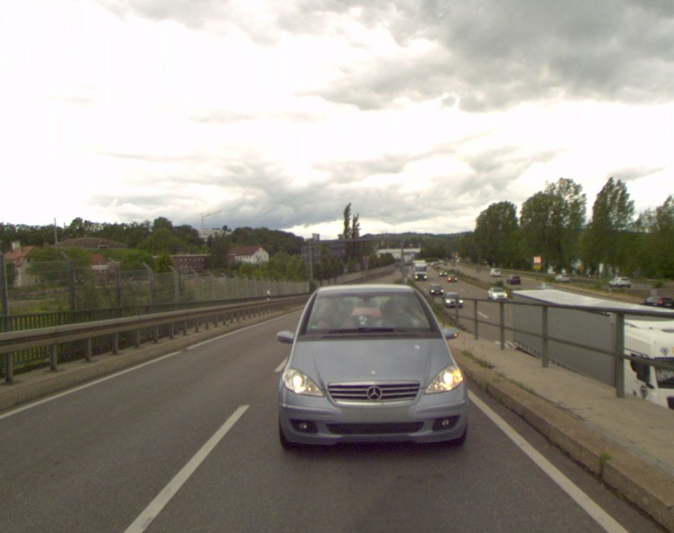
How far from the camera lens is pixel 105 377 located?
1075cm

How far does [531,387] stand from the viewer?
26.2 ft

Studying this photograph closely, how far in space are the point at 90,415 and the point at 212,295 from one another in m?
17.0

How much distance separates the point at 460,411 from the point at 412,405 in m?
0.45

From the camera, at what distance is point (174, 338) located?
17.0 m

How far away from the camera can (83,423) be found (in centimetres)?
729

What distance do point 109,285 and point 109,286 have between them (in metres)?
0.11

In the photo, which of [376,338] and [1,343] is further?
[1,343]

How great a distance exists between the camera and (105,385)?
1034cm

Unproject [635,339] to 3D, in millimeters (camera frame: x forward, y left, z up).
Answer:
(19350, -10160, -2539)

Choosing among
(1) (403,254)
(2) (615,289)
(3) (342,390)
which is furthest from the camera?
(2) (615,289)

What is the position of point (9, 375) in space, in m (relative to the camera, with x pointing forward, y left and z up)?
(8.85, 5.05, -1.70)

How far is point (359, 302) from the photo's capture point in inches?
256

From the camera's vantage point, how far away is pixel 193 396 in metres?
8.93

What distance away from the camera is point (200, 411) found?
25.7 feet

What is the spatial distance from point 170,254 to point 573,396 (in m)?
23.0

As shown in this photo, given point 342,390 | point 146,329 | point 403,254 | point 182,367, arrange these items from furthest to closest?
1. point 403,254
2. point 146,329
3. point 182,367
4. point 342,390

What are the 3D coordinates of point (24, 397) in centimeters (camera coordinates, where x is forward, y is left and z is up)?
(848, 464, -195)

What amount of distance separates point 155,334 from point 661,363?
1749 cm

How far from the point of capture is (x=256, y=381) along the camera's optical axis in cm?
1033

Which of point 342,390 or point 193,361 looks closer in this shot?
point 342,390

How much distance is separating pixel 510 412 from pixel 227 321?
59.4 ft

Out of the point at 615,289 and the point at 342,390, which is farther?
the point at 615,289
